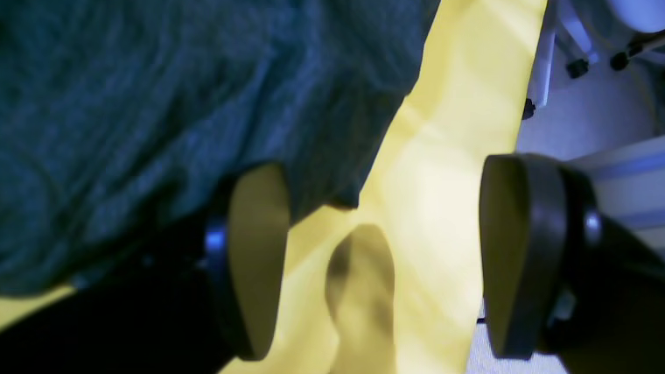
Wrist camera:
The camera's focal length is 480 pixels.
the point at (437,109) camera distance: 21.3 centimetres
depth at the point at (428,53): 21.8 centimetres
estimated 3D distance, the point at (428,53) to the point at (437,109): 2.7 centimetres
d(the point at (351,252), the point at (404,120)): 6.4 centimetres
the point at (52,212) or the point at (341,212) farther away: The point at (341,212)
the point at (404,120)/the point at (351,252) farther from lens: The point at (404,120)
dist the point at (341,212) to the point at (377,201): 1.7 centimetres
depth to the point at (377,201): 18.3 centimetres
